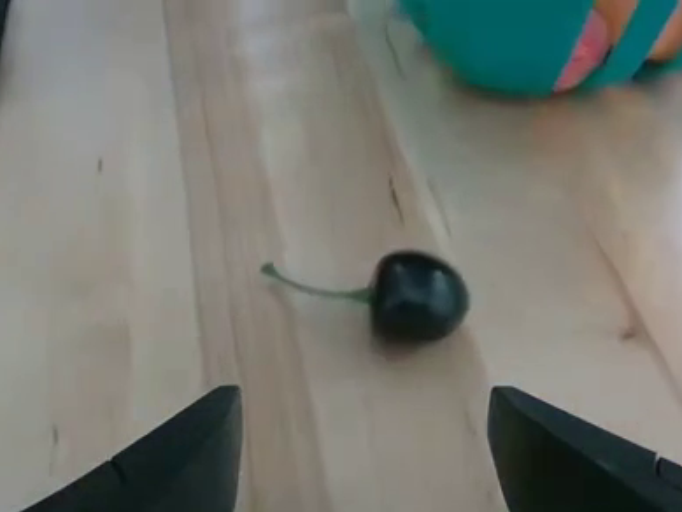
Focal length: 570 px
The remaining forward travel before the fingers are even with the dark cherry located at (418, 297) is 0.032 meters.
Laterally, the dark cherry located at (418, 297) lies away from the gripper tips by 0.010 meters to the right.
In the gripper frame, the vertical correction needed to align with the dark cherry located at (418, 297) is 0.012 meters up.
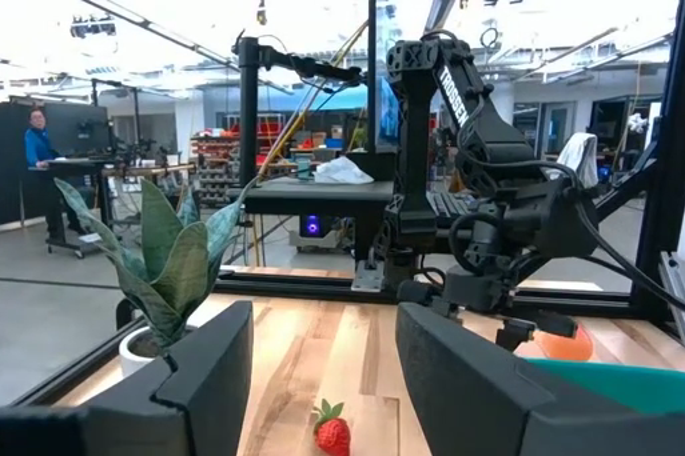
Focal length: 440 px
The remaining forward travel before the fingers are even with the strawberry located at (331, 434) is 0.183 meters.
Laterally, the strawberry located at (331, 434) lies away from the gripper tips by 0.025 meters to the right.
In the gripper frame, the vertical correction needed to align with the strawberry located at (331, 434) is 0.213 meters down.
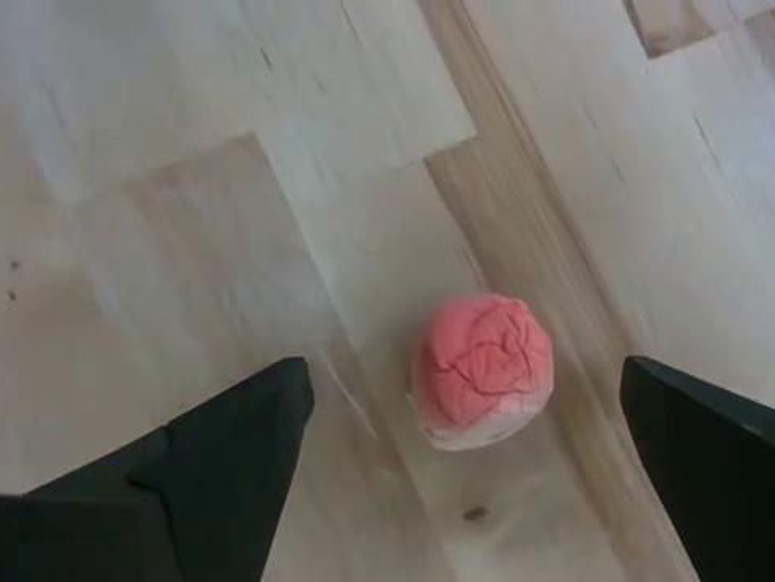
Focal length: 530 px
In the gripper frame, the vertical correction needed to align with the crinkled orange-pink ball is 0.008 meters up.
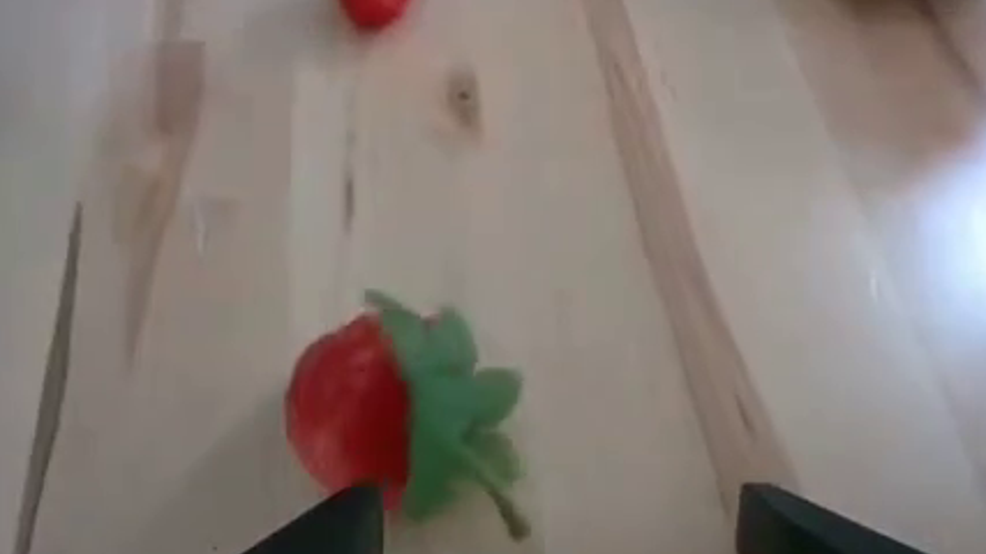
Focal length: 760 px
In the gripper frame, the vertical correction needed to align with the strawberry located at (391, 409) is 0.007 meters up.
